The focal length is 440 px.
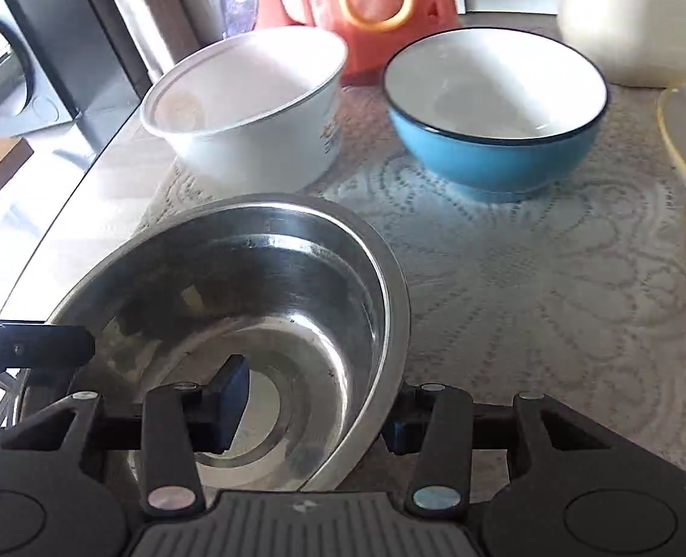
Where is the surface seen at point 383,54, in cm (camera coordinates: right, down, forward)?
(3.6, -18.4, 33.8)

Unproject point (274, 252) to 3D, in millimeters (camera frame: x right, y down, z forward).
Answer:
(-27, -10, 175)

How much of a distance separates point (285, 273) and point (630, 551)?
15.2cm

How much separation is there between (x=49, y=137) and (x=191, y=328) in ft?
5.598

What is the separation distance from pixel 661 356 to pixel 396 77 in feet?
0.731

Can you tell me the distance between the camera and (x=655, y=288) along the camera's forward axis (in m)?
0.211

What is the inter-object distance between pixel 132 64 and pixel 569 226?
1452mm

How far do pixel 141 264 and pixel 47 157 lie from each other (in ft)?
5.030

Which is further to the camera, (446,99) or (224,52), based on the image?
(224,52)

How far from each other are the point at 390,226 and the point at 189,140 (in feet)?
0.429

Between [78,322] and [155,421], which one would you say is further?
[78,322]

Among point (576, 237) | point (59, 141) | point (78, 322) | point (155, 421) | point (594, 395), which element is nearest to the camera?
point (155, 421)

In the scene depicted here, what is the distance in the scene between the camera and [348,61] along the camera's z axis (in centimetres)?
34.5

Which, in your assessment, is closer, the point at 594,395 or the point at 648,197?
the point at 594,395

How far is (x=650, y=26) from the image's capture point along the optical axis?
259 millimetres

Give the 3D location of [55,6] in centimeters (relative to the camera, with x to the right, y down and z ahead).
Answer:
(-89.8, -86.2, 101.2)

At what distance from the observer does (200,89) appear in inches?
12.43

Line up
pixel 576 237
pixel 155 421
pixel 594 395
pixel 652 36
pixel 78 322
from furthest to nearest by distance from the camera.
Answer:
1. pixel 652 36
2. pixel 576 237
3. pixel 594 395
4. pixel 78 322
5. pixel 155 421

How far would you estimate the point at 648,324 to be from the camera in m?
0.201

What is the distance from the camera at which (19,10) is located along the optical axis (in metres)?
1.012

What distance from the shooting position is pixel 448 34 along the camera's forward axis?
274 mm

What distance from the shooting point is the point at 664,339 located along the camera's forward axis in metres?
0.193

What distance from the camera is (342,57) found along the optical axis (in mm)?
258
